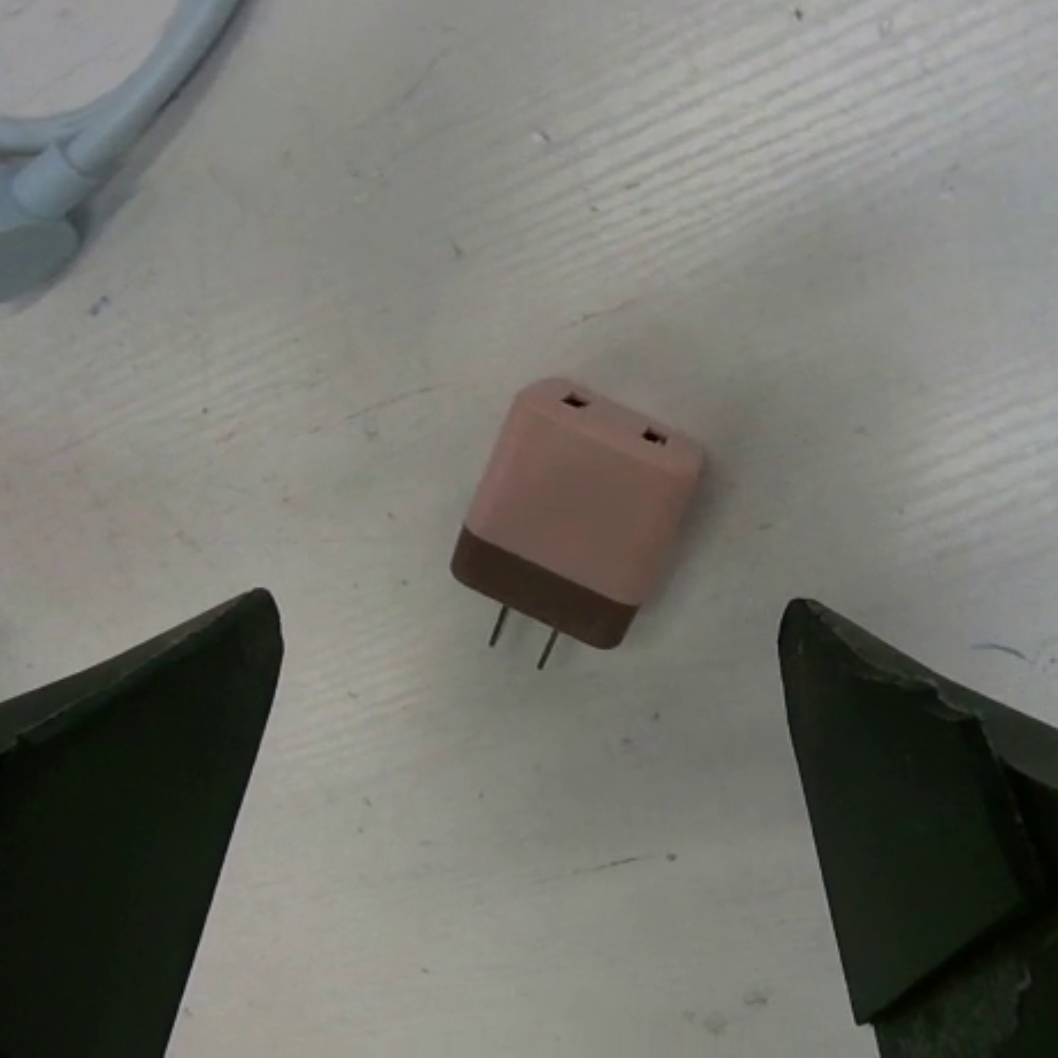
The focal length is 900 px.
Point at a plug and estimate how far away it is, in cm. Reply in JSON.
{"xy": [577, 515], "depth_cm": 18.3}
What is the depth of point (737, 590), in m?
0.207
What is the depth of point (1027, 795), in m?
0.074
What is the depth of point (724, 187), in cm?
18.1
